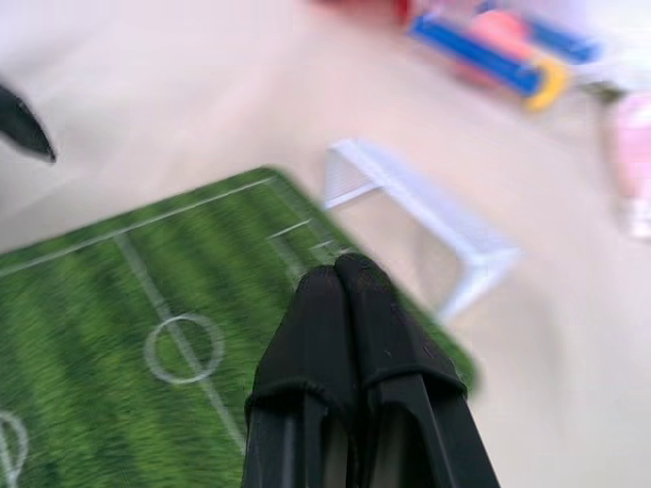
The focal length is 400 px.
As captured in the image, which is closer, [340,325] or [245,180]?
[340,325]

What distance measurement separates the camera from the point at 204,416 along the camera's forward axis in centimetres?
16.3

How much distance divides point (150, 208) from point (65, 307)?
7.4cm

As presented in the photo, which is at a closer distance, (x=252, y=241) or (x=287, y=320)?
(x=287, y=320)

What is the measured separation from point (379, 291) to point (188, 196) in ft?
0.661

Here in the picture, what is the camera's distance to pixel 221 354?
0.182 metres

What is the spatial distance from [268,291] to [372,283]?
0.140m

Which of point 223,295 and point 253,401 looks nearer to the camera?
point 253,401

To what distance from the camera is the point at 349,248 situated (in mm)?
241

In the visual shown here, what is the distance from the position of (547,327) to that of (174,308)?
204 millimetres

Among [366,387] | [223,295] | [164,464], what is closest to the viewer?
[366,387]

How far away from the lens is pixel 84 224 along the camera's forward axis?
0.741 feet

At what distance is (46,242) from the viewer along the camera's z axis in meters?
0.212

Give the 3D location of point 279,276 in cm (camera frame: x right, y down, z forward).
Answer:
(-2.2, 1.8, 21.9)

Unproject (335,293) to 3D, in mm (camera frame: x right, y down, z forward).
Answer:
(3, 9, 74)

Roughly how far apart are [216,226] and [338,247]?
7.3 centimetres

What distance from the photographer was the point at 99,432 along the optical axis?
15.4 cm

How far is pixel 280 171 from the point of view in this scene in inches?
10.96

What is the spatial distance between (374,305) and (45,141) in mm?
208

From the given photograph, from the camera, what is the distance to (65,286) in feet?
0.644

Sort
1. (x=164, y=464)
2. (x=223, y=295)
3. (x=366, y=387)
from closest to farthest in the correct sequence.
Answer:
1. (x=366, y=387)
2. (x=164, y=464)
3. (x=223, y=295)

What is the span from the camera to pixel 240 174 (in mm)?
272

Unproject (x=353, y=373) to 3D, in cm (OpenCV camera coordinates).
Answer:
(0.5, 2.0, 6.1)
